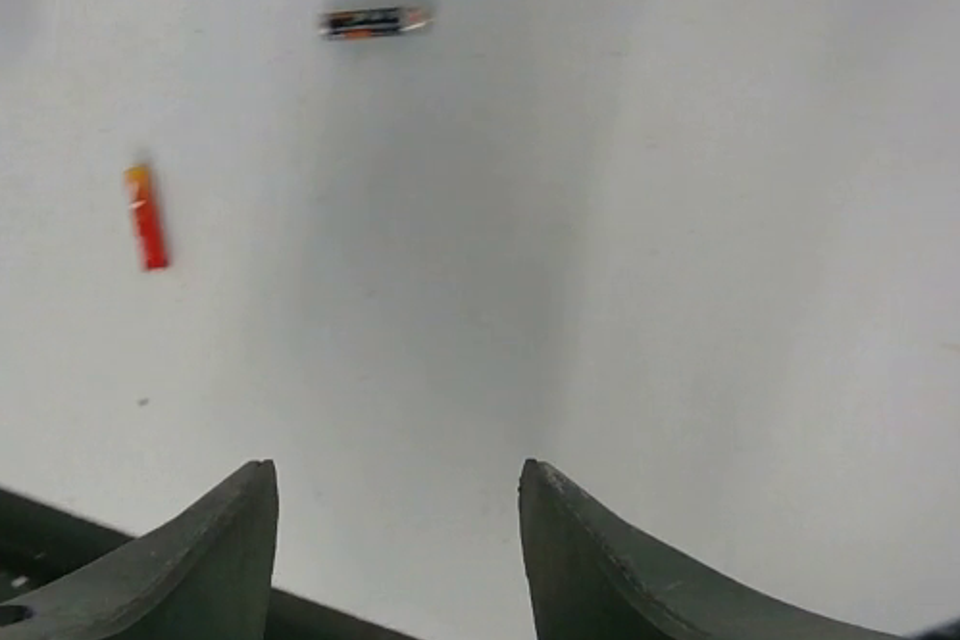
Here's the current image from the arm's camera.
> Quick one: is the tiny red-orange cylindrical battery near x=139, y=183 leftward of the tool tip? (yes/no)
Yes.
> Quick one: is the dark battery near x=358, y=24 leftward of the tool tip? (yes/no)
Yes.
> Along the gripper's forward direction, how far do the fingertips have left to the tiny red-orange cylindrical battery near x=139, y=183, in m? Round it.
Around 0.18 m.
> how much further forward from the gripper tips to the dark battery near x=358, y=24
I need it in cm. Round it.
Around 20 cm.
